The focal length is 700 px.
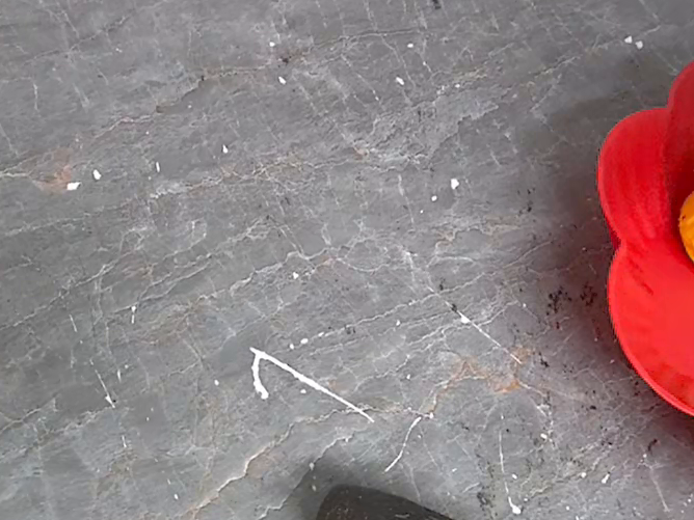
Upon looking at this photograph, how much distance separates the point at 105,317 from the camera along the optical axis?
33.6cm

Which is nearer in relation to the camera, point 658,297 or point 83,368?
point 83,368

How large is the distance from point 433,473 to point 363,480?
1.44 inches

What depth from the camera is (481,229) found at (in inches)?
16.64

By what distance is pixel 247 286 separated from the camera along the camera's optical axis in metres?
0.366

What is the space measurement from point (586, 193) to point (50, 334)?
317 millimetres

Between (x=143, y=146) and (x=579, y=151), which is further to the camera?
(x=579, y=151)

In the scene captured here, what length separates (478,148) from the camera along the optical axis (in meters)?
0.447

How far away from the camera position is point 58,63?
0.389 meters

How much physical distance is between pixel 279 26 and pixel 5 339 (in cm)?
24.3

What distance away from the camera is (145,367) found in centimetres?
33.2

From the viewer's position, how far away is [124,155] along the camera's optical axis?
0.377 metres

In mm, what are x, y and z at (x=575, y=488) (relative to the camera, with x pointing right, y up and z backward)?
(110, -109, -373)

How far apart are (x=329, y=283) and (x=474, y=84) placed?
163 millimetres

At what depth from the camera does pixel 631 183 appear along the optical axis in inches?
16.33

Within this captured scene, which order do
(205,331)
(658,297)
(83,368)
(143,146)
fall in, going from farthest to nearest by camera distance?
(658,297), (143,146), (205,331), (83,368)

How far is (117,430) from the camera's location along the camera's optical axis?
0.315 metres

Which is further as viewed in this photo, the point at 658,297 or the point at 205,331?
the point at 658,297

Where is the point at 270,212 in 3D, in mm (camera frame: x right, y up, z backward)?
(-45, 24, -389)

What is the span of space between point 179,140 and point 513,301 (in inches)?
7.95

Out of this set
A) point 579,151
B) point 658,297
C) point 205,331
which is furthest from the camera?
point 579,151

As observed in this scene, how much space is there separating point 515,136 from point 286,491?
24.7cm

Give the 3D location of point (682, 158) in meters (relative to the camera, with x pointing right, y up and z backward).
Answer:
(0.178, 0.049, -0.444)
